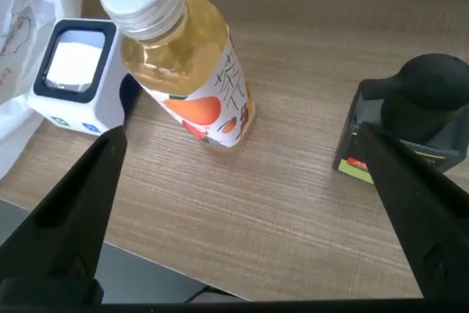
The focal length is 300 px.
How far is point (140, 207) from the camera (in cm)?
30.1
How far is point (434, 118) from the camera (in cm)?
13.6
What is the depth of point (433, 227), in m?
0.075
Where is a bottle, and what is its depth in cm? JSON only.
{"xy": [178, 52], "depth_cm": 16.4}
